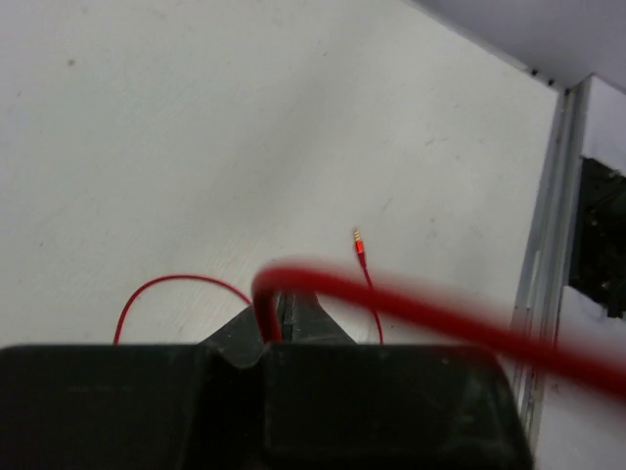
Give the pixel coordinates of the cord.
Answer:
[262, 311]

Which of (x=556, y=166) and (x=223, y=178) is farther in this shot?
(x=556, y=166)

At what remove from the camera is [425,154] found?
16.55 inches

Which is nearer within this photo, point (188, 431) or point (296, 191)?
point (188, 431)

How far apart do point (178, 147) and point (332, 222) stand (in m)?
0.152

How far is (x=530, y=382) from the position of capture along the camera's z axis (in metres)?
0.342

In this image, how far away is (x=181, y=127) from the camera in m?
0.348

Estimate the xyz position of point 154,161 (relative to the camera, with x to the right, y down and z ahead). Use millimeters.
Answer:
(-130, -66, 327)

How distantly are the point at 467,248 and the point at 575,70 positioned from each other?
0.431m

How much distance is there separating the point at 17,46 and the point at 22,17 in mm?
37

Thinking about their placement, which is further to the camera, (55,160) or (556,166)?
(556,166)

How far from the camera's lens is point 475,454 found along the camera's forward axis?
0.029 m

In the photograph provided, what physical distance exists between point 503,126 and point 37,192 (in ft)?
1.641

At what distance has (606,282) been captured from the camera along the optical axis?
1.325 feet

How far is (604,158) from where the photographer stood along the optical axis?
19.90 inches

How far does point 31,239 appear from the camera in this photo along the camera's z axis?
10.84 inches

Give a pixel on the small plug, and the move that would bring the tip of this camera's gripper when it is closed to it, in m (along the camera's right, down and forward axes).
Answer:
[358, 239], offset (0.053, -0.016, 0.198)

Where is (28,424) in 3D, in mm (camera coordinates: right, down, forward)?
(-22, 15, 31)

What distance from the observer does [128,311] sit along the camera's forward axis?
27.4cm
